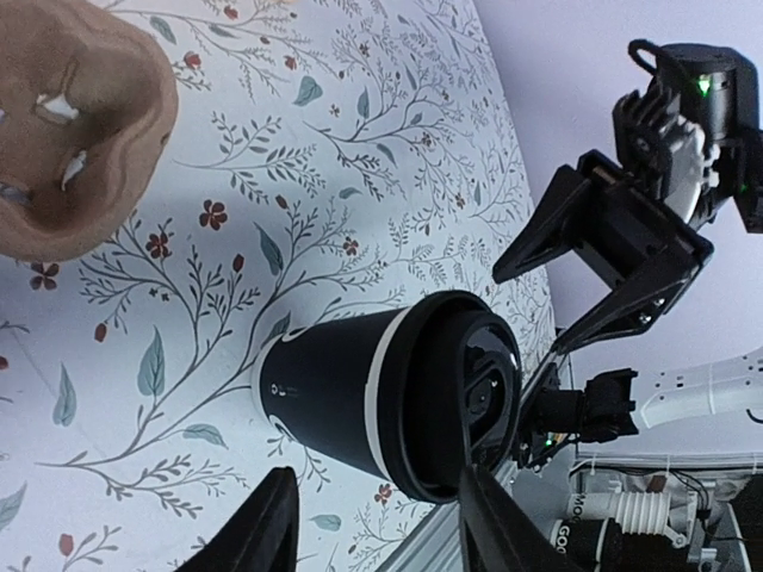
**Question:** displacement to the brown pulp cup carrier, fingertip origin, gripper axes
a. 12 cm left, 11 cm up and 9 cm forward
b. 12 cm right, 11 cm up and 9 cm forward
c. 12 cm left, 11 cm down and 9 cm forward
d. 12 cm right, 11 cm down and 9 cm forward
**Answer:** a

